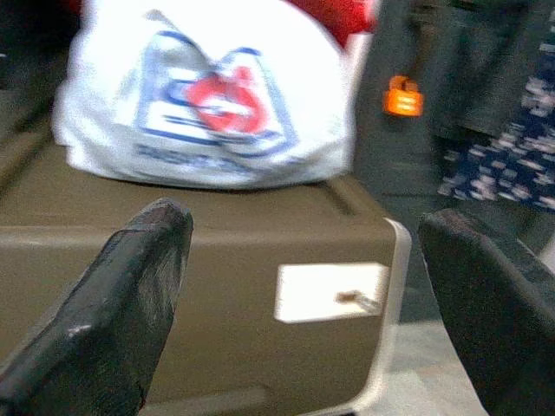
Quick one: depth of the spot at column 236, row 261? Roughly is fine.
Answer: That's 284 mm.
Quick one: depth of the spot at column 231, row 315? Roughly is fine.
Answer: That's 295 mm.
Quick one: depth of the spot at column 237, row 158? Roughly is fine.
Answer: That's 345 mm.
